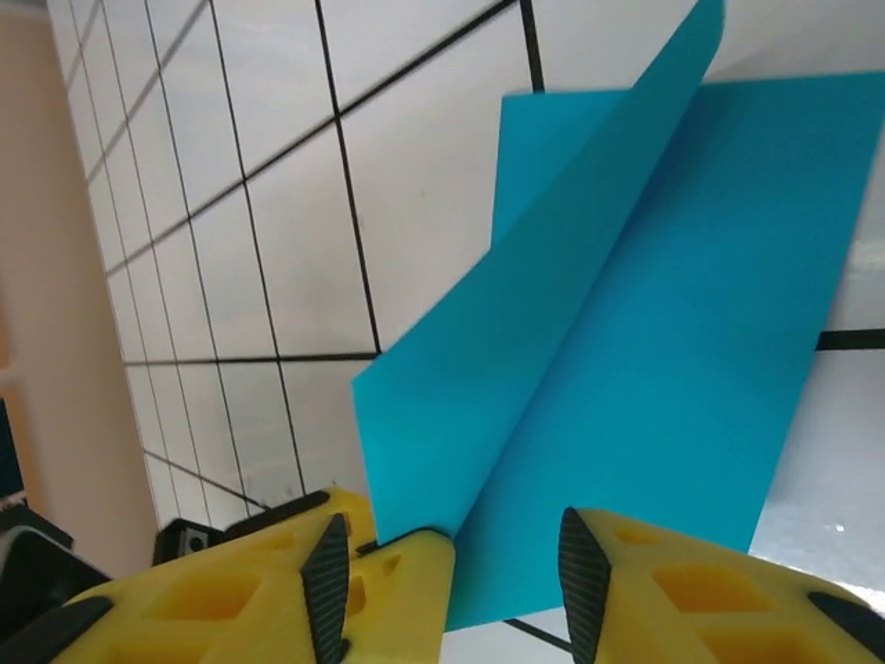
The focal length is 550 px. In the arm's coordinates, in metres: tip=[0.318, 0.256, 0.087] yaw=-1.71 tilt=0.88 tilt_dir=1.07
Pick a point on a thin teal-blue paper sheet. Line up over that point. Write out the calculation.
Thin teal-blue paper sheet: at (616, 363)
Going straight down, the gripper lands at: (665, 432)
Gap right in the picture ~ -0.014 m
Gap up in the picture ~ 0.016 m
Picture right, in the arm's axes = (cos(yaw), sin(yaw)) = (cos(-1.71), sin(-1.71)) = (-0.139, -0.990)
Picture up, in the arm's axes = (-sin(yaw), cos(yaw)) = (0.990, -0.139)
Move = gap right * picture right + gap up * picture up = -0.014 * (-0.139, -0.990) + 0.016 * (0.990, -0.139) = (0.018, 0.012) m
New position = tip + move = (0.318, 0.256) + (0.018, 0.012) = (0.336, 0.268) m
Distance to move = sqrt(0.018**2 + 0.012**2) = 0.022 m
Lined up already (within 0.02 m)? 0.022 >= 0.02, so no
